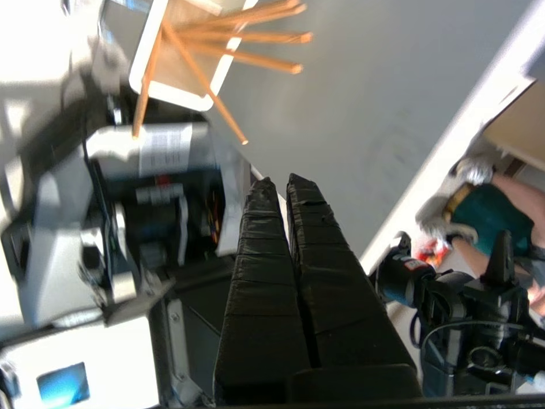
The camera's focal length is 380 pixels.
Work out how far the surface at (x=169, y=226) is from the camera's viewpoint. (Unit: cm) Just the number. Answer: 83.7
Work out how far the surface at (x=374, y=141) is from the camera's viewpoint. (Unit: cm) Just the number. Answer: 25.0
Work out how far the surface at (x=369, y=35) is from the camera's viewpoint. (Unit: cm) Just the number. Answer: 26.1
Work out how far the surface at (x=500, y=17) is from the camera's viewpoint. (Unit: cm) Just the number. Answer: 19.8
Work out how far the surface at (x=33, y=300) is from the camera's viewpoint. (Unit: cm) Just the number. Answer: 76.7
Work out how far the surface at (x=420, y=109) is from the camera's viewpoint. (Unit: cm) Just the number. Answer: 22.7
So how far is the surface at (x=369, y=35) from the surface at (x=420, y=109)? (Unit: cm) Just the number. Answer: 7.2
